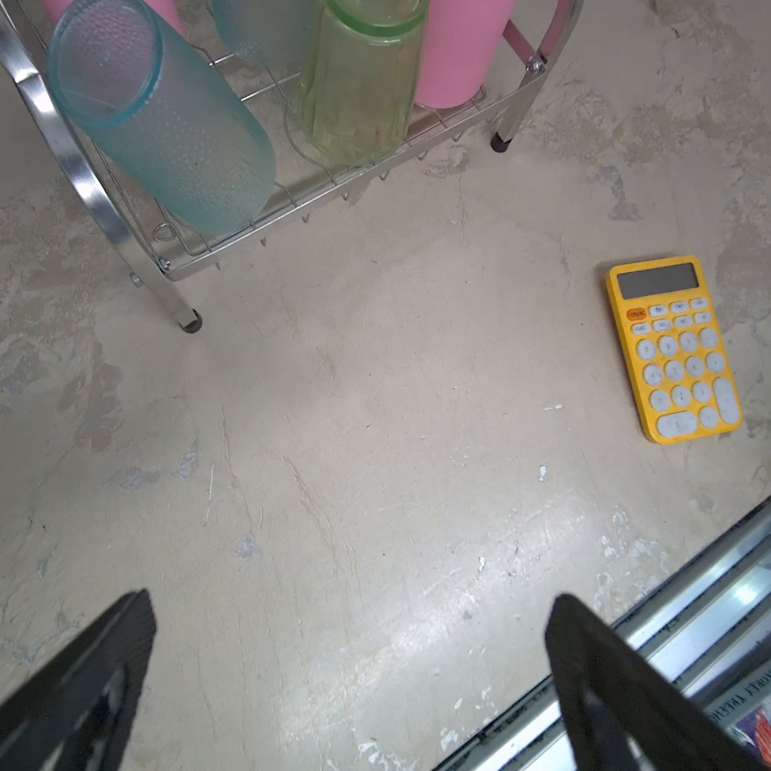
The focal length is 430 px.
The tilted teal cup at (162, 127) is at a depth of 20.1 cm.
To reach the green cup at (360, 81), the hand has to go right.
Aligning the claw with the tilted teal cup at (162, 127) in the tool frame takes 8.3 cm left and 9.3 cm up.
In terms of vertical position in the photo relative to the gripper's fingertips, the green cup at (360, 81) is further up.
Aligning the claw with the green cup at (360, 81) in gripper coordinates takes 1.2 cm right and 11.8 cm up.
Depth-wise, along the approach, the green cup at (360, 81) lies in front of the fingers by 23.7 cm.
